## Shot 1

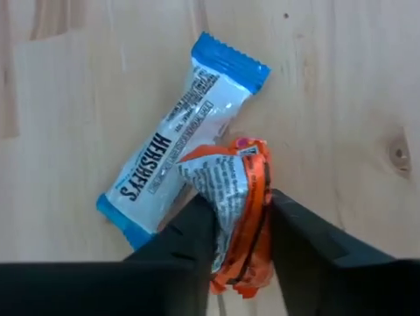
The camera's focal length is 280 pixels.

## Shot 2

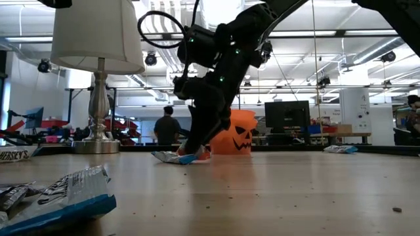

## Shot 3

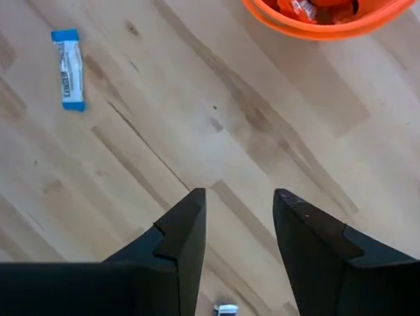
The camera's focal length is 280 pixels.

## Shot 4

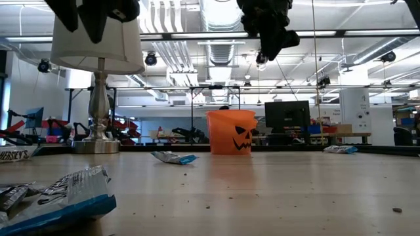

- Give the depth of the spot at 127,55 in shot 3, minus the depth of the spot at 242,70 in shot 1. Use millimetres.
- 225 mm
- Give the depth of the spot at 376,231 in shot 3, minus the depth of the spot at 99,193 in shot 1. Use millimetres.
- 193 mm
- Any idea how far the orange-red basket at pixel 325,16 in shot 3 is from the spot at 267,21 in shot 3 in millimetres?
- 49 mm
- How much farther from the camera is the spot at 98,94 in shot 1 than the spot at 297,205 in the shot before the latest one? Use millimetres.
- 51 mm
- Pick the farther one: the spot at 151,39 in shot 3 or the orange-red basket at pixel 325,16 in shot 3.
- the spot at 151,39 in shot 3
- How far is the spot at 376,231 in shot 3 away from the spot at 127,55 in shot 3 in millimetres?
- 360 mm
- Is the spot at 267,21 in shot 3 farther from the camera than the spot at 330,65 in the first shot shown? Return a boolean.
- true
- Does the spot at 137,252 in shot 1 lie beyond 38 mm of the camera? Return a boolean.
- true
